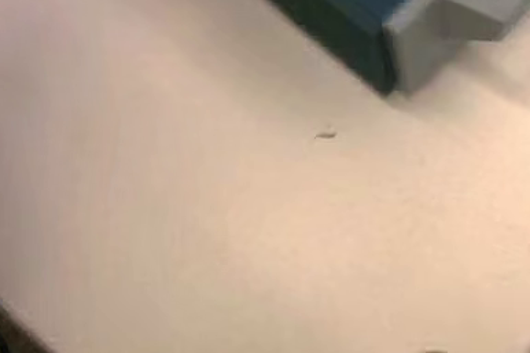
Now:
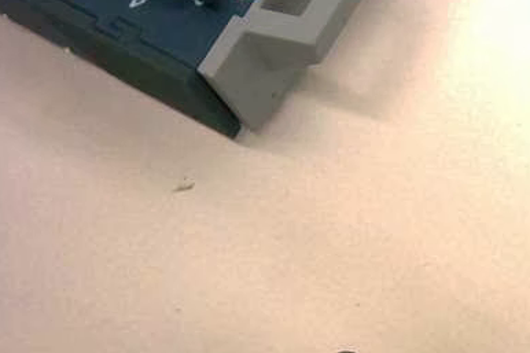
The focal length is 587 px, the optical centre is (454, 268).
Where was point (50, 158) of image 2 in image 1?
[204, 79]
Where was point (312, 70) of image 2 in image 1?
[472, 46]
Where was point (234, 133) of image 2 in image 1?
[386, 93]
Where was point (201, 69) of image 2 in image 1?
[387, 23]
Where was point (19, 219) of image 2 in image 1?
[165, 131]
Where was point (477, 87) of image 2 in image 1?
out of view
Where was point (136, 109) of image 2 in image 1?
[294, 48]
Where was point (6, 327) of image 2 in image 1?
[132, 231]
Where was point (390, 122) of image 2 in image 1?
out of view
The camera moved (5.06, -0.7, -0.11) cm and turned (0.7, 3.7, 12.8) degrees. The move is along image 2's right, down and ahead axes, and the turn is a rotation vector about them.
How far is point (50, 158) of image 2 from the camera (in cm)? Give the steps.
Same point in image 1: (204, 79)
Lens distortion: too large to triangulate
Depth by eye ≈ 38.8 cm
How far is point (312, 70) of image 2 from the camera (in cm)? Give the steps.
Same point in image 1: (472, 46)
Lens distortion: small
With the camera's turn undone = (472, 46) rotated by (-0.7, -3.7, -12.8) degrees = (386, 59)
Parallax in x = 386 - 312 = 74 px
Pixels from centre = 386 - 454 = -68 px
Depth = (focal length × move right - pixels from centre × move ahead) / parallax = (587 × 5.06 - (-68) × (-0.11)) / 74 = (2970.22 - 7.48) / 74 = 2962.74 / 74 = 40.0 cm
